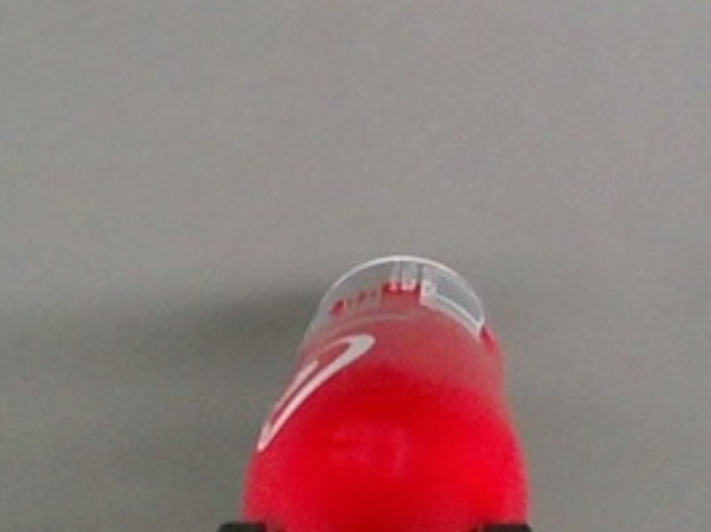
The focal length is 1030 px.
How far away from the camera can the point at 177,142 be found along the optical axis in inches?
18.31

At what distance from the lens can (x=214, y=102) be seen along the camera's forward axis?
460mm

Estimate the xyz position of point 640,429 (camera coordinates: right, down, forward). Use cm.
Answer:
(13.8, 7.9, 49.0)

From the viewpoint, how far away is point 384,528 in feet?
0.47

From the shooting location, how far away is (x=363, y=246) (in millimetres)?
473

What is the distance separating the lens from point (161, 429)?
50.0 cm

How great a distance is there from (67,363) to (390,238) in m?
0.16

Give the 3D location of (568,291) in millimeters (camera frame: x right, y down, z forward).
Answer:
(100, 11, 475)

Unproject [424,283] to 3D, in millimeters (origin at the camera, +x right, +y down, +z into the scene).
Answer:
(17, 4, 248)

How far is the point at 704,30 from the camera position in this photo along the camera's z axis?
0.44 metres

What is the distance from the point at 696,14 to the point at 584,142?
7.5 centimetres

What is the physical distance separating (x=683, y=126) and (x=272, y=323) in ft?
0.69

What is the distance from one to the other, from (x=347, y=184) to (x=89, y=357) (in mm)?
147

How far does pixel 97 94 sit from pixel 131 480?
0.18 meters

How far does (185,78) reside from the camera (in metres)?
0.46

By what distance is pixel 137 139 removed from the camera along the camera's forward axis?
0.47m

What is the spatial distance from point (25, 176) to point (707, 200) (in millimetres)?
310

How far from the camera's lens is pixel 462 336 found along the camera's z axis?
0.704 feet
